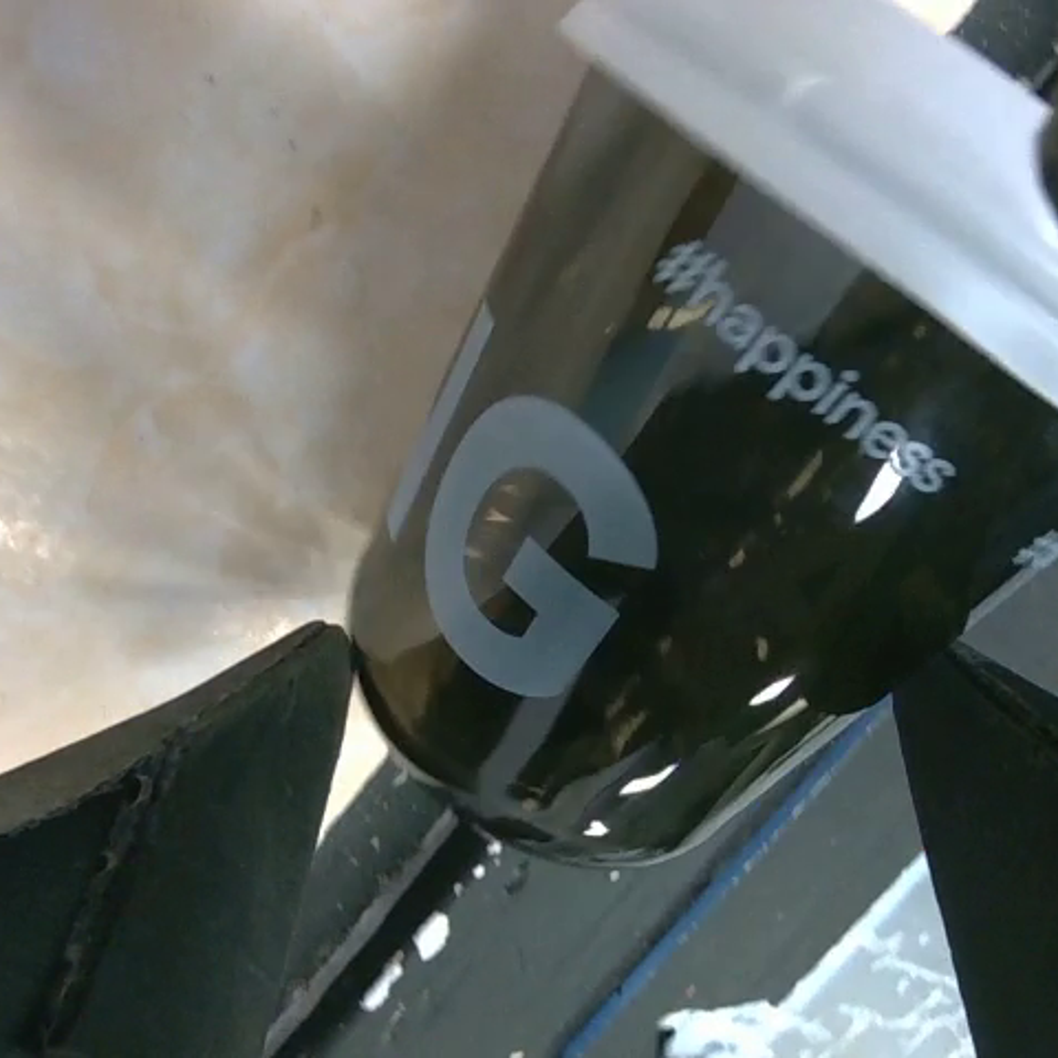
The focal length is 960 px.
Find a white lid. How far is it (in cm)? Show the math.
Location: (845, 104)
Opposite edges: (874, 268), (1013, 80)
Span in the image = √((1013 − 874)² + (268 − 80)²) = 234 px
True span ≈ 1.8 cm
Distance = focal length × true span / span in the image = 960 × 1.8 / 234 = 7.4 cm
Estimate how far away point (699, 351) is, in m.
0.087
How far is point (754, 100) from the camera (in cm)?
8.0
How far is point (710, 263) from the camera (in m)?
0.085
